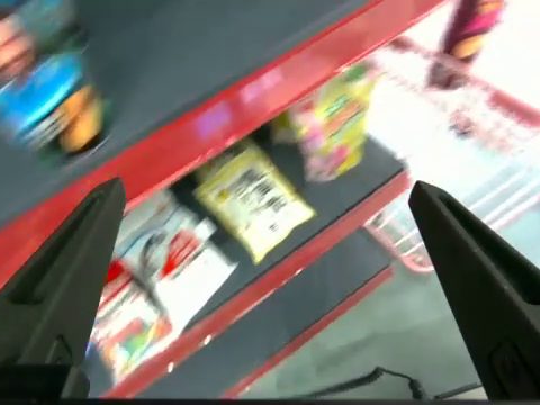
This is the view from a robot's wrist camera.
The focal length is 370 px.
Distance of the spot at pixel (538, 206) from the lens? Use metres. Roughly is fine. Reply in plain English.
1.23 meters from the camera.
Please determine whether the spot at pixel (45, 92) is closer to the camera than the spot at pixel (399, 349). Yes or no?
Yes.
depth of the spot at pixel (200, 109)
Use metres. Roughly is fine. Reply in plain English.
0.27 meters, roughly.
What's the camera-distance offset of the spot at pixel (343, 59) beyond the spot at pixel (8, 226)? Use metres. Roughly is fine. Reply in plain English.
Approximately 0.08 meters.
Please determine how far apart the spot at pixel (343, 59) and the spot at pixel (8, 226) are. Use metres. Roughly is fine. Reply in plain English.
Straight line: 0.29 meters.
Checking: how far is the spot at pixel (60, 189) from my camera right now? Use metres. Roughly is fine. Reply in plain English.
That's 0.25 meters.
